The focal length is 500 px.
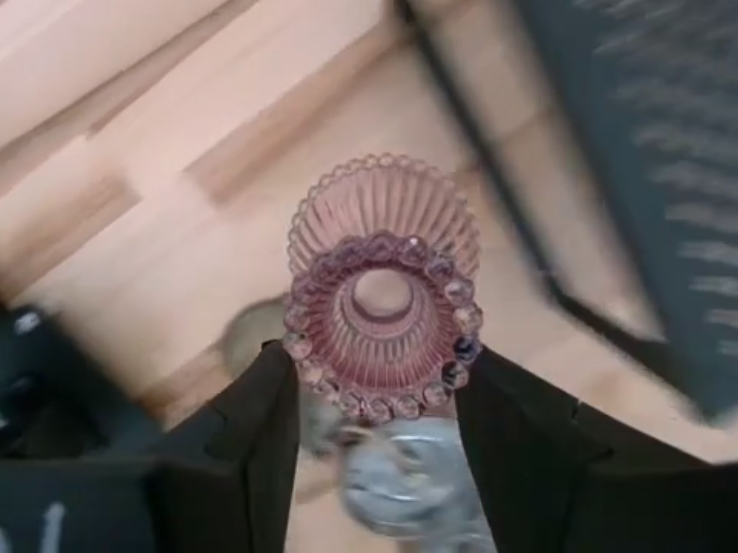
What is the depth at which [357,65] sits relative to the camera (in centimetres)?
27.3

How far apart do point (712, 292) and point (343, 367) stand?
15.8 cm

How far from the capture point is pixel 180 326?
29.7 cm

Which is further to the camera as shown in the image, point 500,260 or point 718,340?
point 500,260

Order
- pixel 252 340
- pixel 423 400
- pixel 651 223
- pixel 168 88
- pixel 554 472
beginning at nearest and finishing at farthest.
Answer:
pixel 554 472 < pixel 423 400 < pixel 651 223 < pixel 168 88 < pixel 252 340

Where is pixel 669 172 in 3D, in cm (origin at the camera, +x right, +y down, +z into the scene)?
(10.1, -3.5, 17.3)

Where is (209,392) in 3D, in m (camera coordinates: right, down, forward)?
(-0.103, 0.075, 0.313)

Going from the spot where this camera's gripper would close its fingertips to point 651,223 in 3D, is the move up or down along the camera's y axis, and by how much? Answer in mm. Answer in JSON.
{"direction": "up", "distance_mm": 38}

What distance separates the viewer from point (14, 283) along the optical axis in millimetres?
273

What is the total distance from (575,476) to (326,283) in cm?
6.0

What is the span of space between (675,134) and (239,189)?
207 millimetres

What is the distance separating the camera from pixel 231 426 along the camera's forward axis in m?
0.066

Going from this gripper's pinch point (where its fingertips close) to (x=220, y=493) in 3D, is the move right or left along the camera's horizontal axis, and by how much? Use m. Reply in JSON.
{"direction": "left", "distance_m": 0.018}

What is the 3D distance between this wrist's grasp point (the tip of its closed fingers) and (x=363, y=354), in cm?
0.6

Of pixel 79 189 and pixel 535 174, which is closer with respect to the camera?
pixel 79 189

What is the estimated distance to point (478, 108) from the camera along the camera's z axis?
0.291 m

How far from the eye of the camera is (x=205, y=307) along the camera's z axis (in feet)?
0.973

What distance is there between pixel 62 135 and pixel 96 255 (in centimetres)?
6.7

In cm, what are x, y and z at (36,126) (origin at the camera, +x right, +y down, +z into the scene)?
(-17.8, -8.0, 25.3)

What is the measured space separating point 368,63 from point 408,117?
37 millimetres

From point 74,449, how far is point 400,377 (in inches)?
9.42

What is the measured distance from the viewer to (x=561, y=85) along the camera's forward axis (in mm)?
161

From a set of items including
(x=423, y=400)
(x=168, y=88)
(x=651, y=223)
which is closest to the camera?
(x=423, y=400)

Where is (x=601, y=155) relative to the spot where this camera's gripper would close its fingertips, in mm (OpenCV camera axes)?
(74, -60, 59)

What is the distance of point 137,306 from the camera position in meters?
0.289

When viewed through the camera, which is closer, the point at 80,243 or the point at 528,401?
the point at 528,401

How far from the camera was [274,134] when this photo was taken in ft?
0.904
